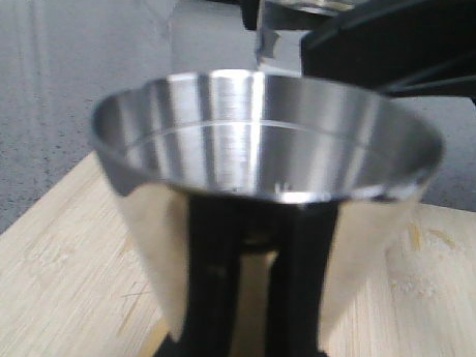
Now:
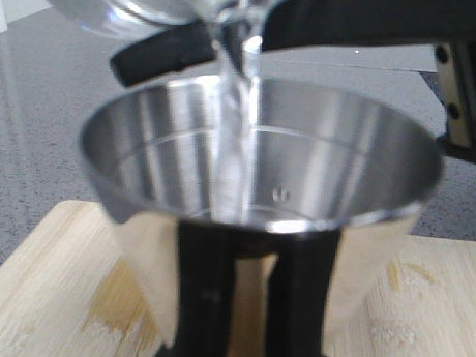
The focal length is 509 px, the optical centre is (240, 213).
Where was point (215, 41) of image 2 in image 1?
moved
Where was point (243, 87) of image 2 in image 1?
moved
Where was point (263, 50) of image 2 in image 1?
moved
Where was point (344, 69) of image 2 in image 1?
hidden
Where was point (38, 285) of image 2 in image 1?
[78, 215]
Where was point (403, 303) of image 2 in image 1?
[423, 262]
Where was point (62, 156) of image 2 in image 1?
hidden
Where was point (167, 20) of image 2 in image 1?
moved
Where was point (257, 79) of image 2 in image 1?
moved
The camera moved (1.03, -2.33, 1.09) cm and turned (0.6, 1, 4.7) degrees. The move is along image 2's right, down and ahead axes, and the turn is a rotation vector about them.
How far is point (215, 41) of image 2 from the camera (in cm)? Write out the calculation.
Match in image 1: it moved, so can't triangulate
Depth ≈ 9.0 cm
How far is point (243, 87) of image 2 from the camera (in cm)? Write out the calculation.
Match in image 1: it moved, so can't triangulate
Depth ≈ 8.6 cm
